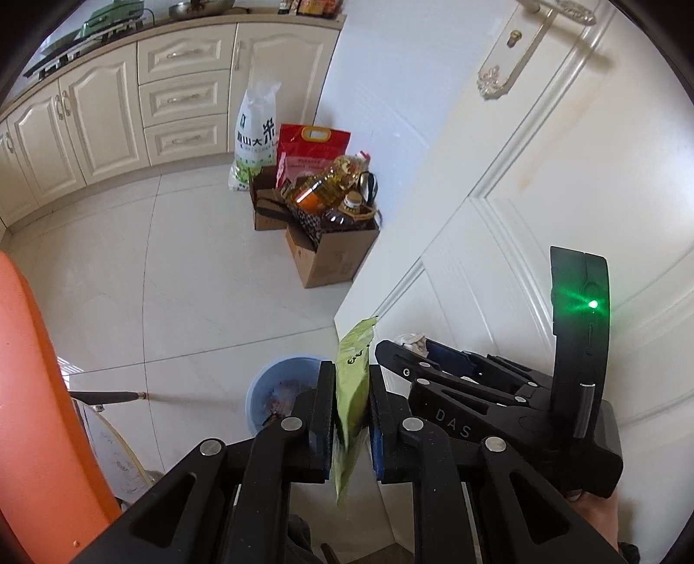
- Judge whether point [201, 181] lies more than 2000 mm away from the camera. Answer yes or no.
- no
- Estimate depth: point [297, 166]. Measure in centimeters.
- 100.4 cm, roughly.
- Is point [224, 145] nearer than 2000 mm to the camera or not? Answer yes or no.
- yes
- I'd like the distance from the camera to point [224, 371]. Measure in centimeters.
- 83.5 cm or so.
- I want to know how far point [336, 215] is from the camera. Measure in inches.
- Depth: 34.7 in.
